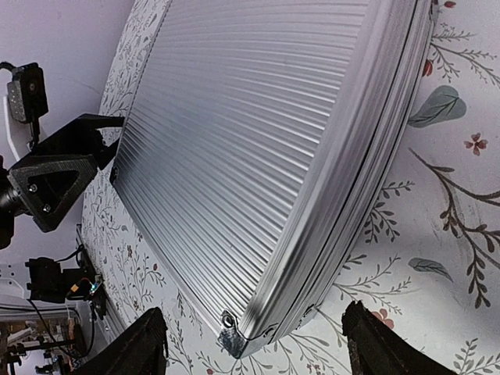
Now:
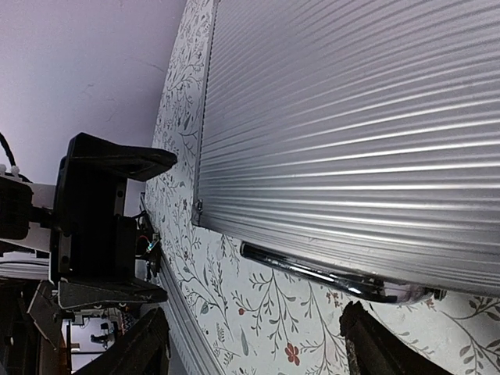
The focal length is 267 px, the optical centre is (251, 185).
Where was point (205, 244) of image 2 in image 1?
[159, 298]
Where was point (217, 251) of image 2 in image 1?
[174, 309]
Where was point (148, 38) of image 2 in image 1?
[84, 56]
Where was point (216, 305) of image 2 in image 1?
[178, 361]
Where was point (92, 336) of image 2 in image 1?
[36, 367]
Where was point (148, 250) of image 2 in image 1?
[92, 292]
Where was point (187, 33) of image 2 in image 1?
[126, 54]
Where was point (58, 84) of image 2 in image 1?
out of view
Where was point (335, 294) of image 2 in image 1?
[316, 366]
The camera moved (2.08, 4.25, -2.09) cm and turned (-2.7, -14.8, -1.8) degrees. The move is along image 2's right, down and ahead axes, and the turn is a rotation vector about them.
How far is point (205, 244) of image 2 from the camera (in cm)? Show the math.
In image 1: (159, 298)
Lens distortion: too large to triangulate
Depth by eye ≈ 32.2 cm
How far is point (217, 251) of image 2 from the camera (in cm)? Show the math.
In image 1: (174, 309)
Lens distortion: too large to triangulate
Depth by eye ≈ 29.2 cm
